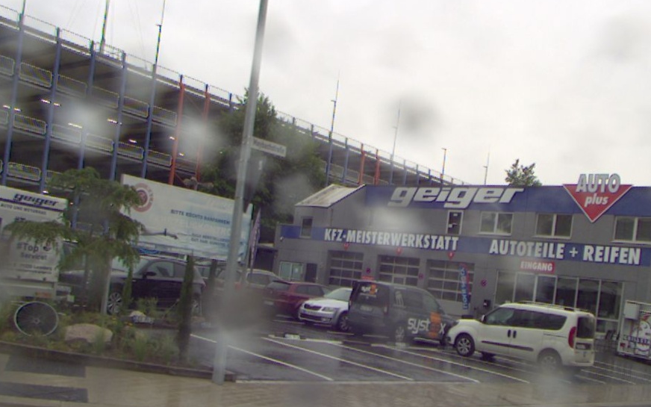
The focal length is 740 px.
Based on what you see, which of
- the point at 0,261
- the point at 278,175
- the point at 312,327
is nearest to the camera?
the point at 0,261

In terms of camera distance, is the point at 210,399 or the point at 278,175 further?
the point at 278,175

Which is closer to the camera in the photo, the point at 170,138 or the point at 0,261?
the point at 0,261

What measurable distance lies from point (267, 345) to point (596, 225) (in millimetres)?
32893

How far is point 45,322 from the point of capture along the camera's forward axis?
34.0ft

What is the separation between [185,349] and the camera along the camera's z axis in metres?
10.4

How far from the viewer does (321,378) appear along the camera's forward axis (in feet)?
39.7

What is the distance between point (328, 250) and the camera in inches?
2065

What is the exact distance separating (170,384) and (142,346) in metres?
0.84

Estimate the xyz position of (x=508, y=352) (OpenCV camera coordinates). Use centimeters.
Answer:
(533, 417, 2110)

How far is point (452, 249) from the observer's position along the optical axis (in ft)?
149

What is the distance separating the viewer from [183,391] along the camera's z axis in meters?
8.94

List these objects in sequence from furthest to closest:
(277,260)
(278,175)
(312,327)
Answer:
(278,175), (277,260), (312,327)

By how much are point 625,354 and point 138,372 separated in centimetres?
2970

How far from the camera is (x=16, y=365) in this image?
8.79m

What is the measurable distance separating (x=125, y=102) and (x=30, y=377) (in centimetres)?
4852

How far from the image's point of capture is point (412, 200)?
173 ft

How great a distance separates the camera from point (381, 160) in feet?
258

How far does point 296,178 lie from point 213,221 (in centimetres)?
4366

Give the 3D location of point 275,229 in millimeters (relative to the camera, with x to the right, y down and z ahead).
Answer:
(-3878, 2005, 58021)

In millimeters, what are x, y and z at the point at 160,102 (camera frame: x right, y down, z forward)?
(-13846, -7992, 63086)

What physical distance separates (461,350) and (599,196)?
82.3ft

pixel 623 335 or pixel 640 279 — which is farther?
pixel 640 279
